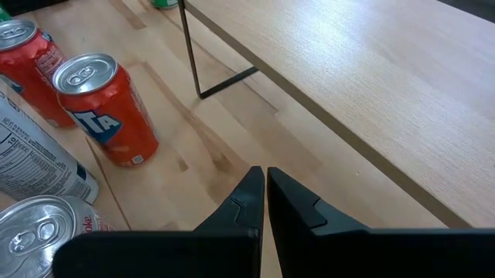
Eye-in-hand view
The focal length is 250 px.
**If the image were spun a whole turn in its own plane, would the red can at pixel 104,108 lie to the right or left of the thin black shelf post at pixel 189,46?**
left

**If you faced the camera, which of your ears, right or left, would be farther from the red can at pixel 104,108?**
left

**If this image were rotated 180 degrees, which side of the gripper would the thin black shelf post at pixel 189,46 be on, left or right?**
right

